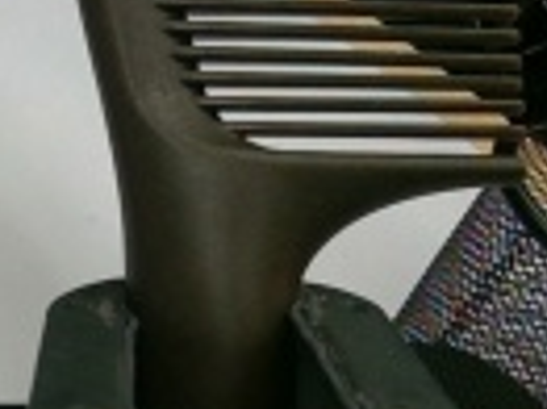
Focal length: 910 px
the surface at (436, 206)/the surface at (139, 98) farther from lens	the surface at (436, 206)
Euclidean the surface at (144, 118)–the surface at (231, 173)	1.0 centimetres
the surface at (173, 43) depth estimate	8.8 centimetres
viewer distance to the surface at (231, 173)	8.4 centimetres
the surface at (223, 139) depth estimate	8.6 centimetres
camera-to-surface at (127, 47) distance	8.7 centimetres
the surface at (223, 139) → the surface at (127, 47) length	1.3 centimetres
